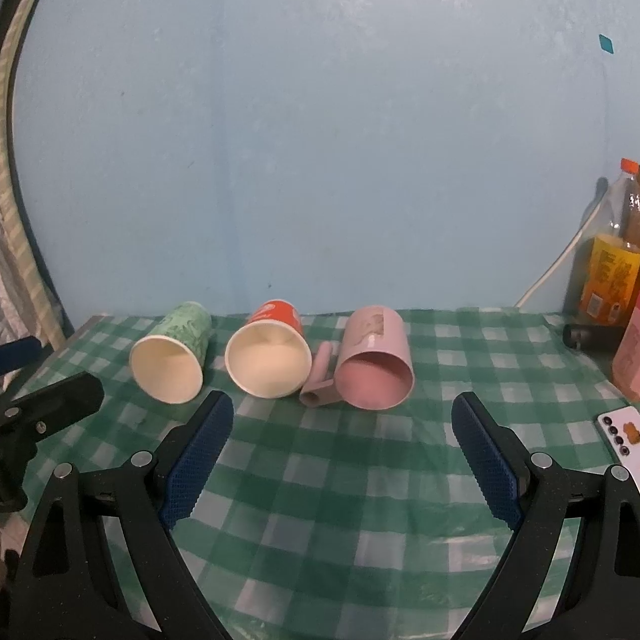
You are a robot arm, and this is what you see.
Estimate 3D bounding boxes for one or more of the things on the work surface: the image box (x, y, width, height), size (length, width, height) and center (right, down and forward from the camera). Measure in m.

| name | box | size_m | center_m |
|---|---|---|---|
| pink mug | [300, 306, 115, 104] | [0.109, 0.074, 0.072] | [0.036, 0.040, 0.312] |

